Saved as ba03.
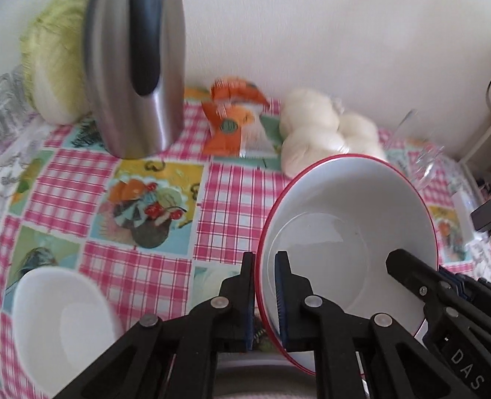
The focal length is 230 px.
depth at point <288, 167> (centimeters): 26
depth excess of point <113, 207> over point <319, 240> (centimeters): 8
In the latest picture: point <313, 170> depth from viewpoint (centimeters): 11
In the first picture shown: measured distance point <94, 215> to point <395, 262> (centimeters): 28
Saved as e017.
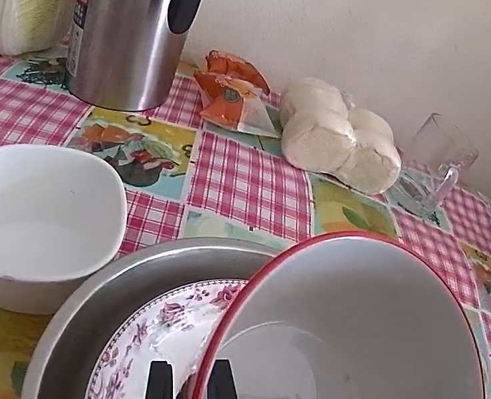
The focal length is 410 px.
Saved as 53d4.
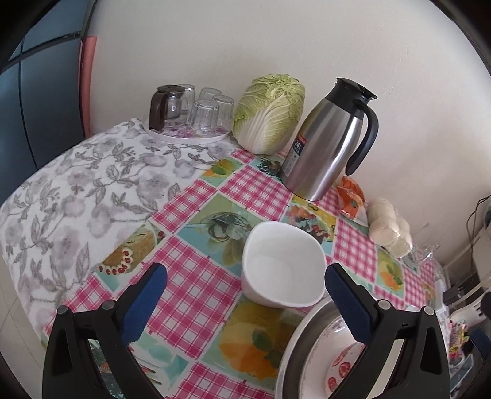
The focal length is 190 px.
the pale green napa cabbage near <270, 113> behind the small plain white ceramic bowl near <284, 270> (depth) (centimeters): 9
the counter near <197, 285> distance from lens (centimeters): 22
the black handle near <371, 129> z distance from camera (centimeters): 24
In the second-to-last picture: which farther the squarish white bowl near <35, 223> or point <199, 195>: point <199, 195>
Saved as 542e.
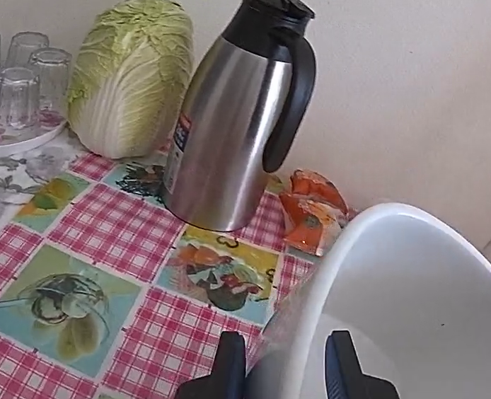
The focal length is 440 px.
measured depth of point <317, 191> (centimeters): 59
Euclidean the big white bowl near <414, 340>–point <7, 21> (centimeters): 78
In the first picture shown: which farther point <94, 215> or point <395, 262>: point <94, 215>
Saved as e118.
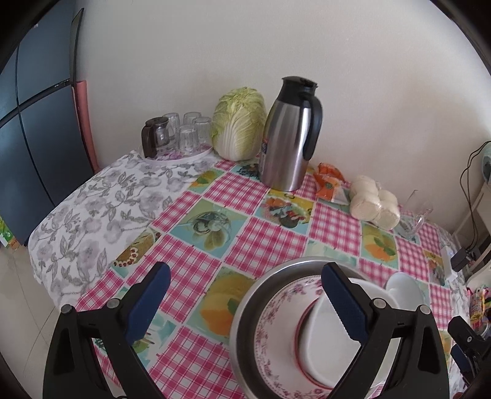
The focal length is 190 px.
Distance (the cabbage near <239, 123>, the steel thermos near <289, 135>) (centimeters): 13
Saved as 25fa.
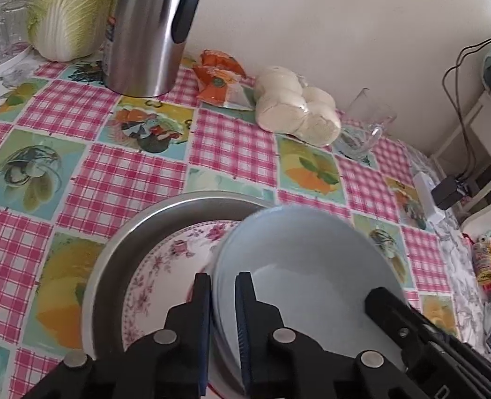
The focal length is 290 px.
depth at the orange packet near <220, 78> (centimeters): 42
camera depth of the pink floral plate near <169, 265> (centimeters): 22
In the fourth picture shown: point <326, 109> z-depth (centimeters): 64
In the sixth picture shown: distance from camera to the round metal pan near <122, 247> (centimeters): 20
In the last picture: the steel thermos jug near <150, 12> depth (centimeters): 31
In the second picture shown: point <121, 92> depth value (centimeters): 42
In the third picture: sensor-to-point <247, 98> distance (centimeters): 37
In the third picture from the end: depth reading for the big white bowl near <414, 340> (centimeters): 16
